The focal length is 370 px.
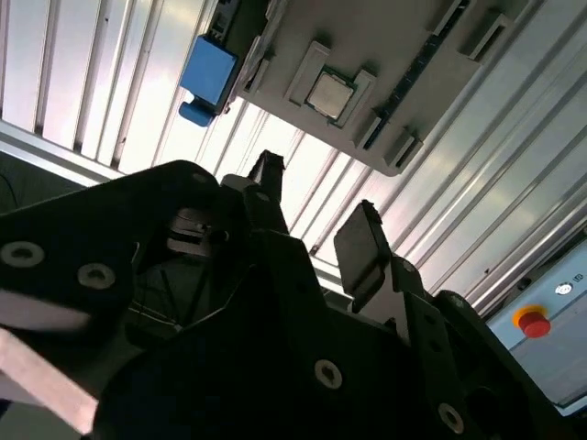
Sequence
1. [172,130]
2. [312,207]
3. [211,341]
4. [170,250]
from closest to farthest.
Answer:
[211,341] < [170,250] < [172,130] < [312,207]

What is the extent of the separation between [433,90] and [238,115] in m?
0.182

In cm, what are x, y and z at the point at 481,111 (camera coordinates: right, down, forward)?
(17.9, -10.1, 33.9)

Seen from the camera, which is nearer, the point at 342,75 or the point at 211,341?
the point at 211,341

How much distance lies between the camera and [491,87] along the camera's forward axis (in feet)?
1.076

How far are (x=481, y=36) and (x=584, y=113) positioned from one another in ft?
0.462

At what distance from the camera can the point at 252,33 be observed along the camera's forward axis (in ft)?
0.572

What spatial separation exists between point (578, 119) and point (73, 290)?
1.401 feet

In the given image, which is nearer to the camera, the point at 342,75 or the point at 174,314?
the point at 342,75

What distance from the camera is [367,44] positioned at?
30.7 centimetres

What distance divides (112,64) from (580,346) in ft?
2.022

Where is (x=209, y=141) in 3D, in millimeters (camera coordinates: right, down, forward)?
(-83, -78, 368)

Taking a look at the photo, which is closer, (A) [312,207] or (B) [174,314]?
(A) [312,207]

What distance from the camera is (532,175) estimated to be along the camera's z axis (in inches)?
14.56

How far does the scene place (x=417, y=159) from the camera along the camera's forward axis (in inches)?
14.50

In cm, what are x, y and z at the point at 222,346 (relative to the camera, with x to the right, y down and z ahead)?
(-1.3, 2.4, 6.8)

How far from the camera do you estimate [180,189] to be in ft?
0.320

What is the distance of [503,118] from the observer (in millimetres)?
342

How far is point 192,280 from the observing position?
57.33 inches

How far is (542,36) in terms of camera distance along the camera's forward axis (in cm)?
30.5

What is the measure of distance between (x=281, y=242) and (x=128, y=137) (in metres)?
0.336

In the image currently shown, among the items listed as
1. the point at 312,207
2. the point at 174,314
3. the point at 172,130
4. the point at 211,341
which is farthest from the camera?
the point at 174,314
